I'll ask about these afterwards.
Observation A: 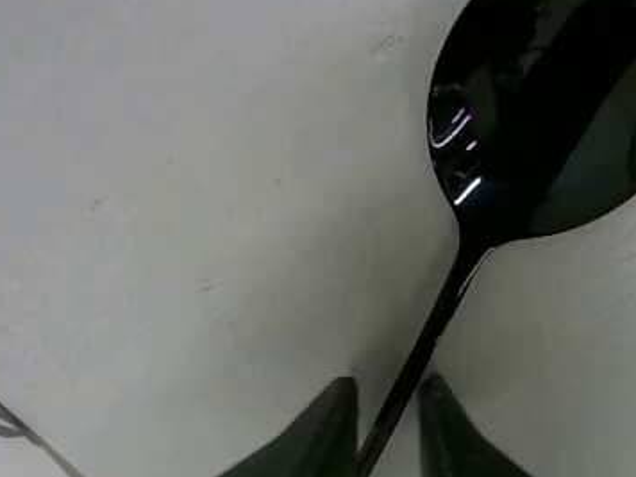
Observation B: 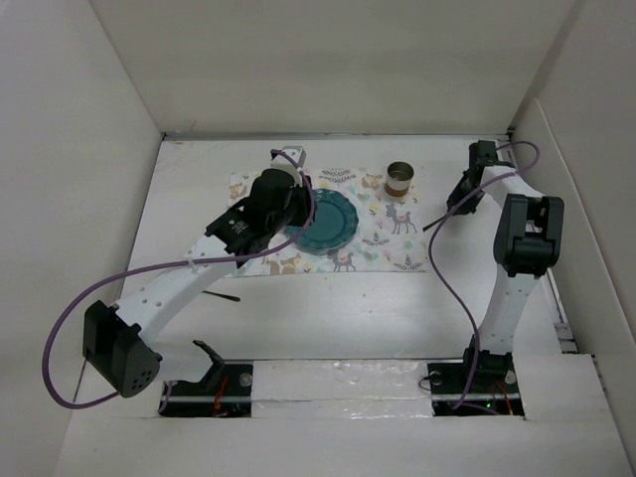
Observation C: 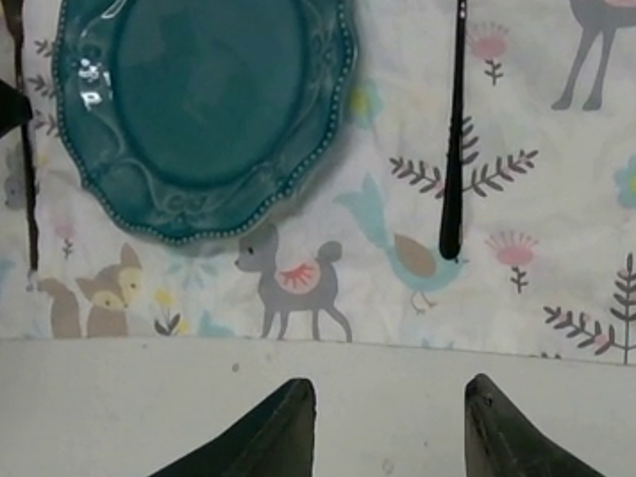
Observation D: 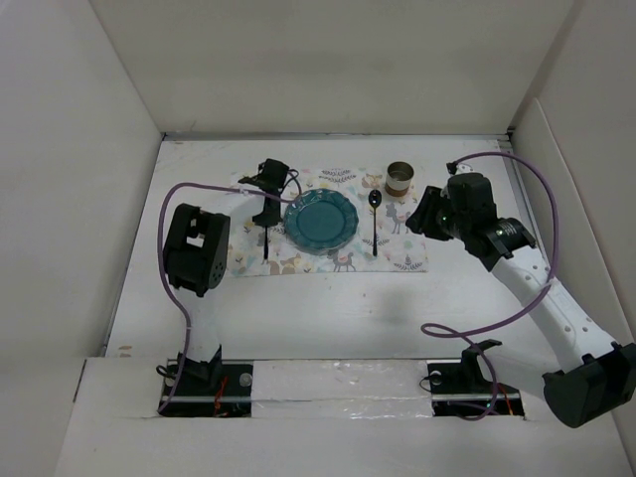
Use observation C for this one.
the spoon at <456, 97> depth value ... 14 in.
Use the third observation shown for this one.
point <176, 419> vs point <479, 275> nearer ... Point <479, 275>.
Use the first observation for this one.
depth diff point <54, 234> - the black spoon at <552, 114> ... 2 in.
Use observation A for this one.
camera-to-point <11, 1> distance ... 5 in.
